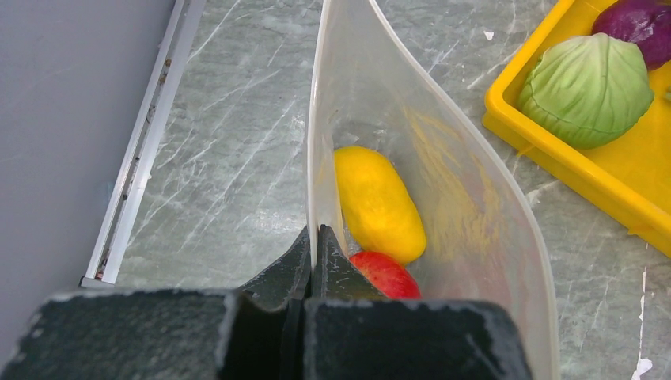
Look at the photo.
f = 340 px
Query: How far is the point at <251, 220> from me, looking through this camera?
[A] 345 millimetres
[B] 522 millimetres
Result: [A] 345 millimetres
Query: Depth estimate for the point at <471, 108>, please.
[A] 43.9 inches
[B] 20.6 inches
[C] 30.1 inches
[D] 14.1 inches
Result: [D] 14.1 inches
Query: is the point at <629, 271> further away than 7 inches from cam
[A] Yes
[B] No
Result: [A] Yes
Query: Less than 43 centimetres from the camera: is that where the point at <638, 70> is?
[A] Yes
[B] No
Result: [A] Yes
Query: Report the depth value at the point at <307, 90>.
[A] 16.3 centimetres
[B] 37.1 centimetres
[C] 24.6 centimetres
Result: [B] 37.1 centimetres
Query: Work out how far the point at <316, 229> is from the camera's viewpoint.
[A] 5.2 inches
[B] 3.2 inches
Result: [A] 5.2 inches
